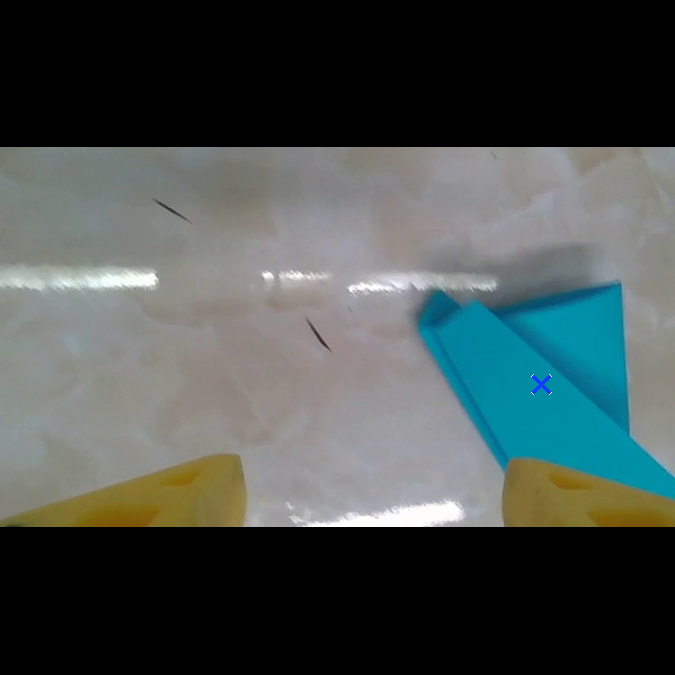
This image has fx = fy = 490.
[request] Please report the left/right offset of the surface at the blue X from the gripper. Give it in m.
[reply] 0.056 to the right
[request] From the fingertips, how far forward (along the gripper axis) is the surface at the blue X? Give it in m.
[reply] 0.067
